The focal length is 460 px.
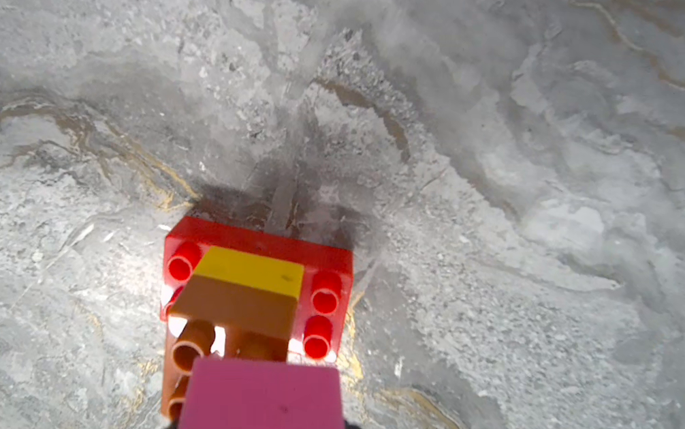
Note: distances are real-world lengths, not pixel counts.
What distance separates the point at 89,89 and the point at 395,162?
110 mm

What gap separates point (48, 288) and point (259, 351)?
0.114 m

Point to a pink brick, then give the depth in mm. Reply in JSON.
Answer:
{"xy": [261, 410], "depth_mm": 91}

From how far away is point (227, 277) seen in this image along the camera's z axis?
0.136 meters

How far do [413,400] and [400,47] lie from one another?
122mm

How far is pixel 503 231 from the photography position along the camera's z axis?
0.165 meters

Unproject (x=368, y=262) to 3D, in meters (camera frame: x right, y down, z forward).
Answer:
(0.008, 0.016, 0.169)

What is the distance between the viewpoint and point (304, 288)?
15.0cm

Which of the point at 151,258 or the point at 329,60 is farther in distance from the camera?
the point at 151,258

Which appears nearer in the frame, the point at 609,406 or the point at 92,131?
the point at 92,131

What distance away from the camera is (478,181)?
6.29 inches

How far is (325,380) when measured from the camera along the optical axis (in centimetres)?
10.0

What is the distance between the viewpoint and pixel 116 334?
180mm

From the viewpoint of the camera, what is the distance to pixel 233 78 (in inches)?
5.84

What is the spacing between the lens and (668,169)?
159mm

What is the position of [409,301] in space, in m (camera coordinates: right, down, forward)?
(0.023, 0.029, 0.174)

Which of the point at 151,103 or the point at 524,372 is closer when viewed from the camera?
the point at 151,103

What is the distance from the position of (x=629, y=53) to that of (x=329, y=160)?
0.092 m
